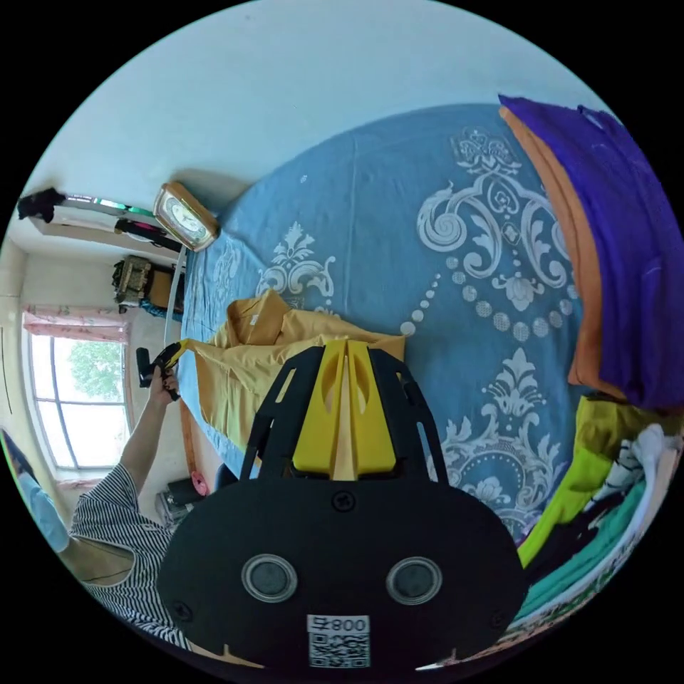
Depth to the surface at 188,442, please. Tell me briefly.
Approximately 3571 millimeters.
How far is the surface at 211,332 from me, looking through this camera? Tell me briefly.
849 millimeters or so.
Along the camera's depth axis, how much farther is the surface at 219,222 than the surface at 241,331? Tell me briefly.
326 millimeters farther.
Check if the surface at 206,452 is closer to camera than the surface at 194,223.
no
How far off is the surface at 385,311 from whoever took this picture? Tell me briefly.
Approximately 344 millimeters.
